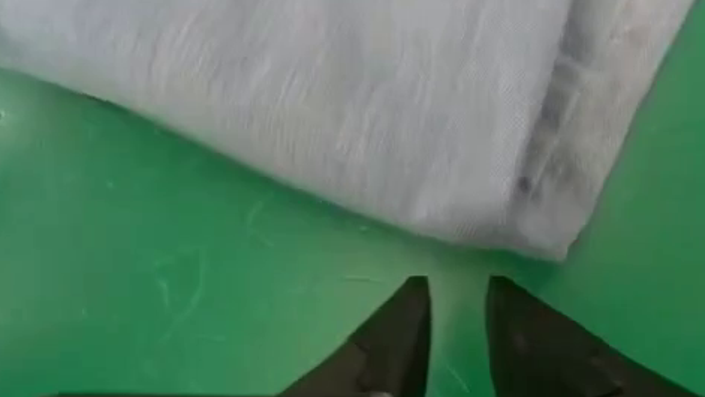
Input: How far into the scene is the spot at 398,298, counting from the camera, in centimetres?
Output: 8.8 centimetres
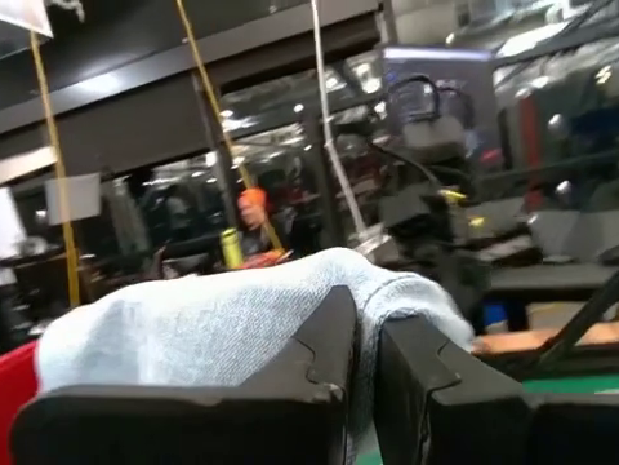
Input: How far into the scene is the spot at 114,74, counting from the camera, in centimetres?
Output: 320.0 centimetres
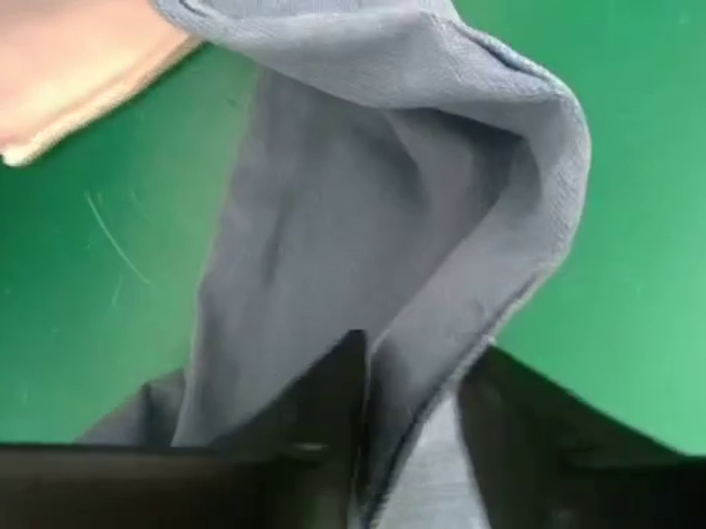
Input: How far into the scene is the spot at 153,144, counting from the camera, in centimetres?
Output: 21.6 centimetres
